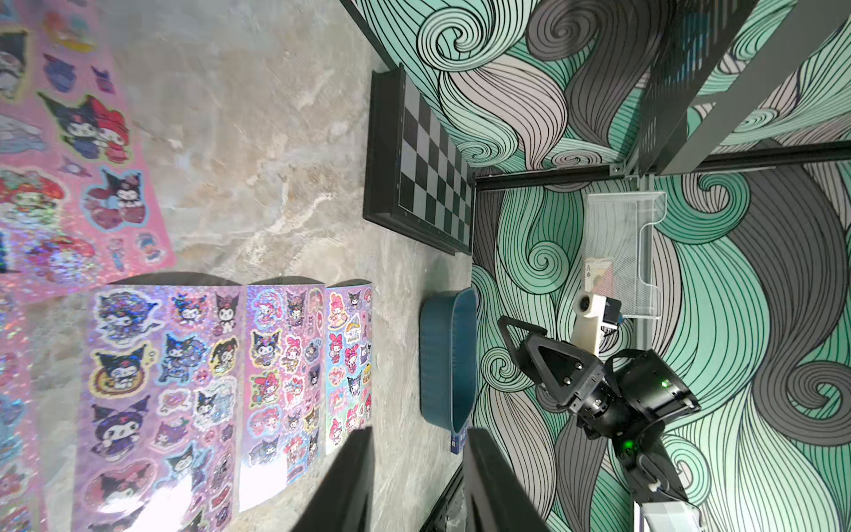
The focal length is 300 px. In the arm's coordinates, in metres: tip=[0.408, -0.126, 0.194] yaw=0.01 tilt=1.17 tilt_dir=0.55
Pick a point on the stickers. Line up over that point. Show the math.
Stickers: at (161, 391)
Going straight down, the gripper lands at: (139, 367)
Gap right in the picture ≈ 0.011 m
Gap up in the picture ≈ -0.017 m
Picture right, in the arm's axes = (cos(yaw), sin(yaw)) = (cos(0.01), sin(0.01)) = (1.000, 0.010)
Picture up, in the arm's axes = (-sin(yaw), cos(yaw)) = (-0.010, 1.000)
Move = gap right × picture right + gap up × picture up = 0.011 × (1.000, 0.010) + (-0.017) × (-0.010, 1.000) = (0.011, -0.017) m
New position = tip + move = (0.408, -0.126) + (0.011, -0.017) = (0.419, -0.143) m
Distance to move = √(0.011² + (-0.017)²) = 0.02025 m
Already lined up (within 0.02 m)? 0.02025 ≥ 0.02, so no
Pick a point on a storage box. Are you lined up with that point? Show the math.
Storage box: at (438, 358)
Going straight down, the gripper lands at: (139, 367)
Gap right in the picture ≈ 0.384 m
Gap up in the picture ≈ -0.078 m (measured in the arm's xy plane; from this camera angle, the point appears above the landing spot)
Picture right, in the arm's axes = (cos(yaw), sin(yaw)) = (cos(0.01), sin(0.01)) = (1.000, 0.010)
Picture up, in the arm's axes = (-sin(yaw), cos(yaw)) = (-0.010, 1.000)
Move = gap right × picture right + gap up × picture up = 0.384 × (1.000, 0.010) + (-0.078) × (-0.010, 1.000) = (0.385, -0.074) m
New position = tip + move = (0.408, -0.126) + (0.385, -0.074) = (0.793, -0.200) m
Distance to move = √(0.385² + (-0.074)²) = 0.392 m
Lined up (within 0.02 m)? 0.392 ≥ 0.02, so no
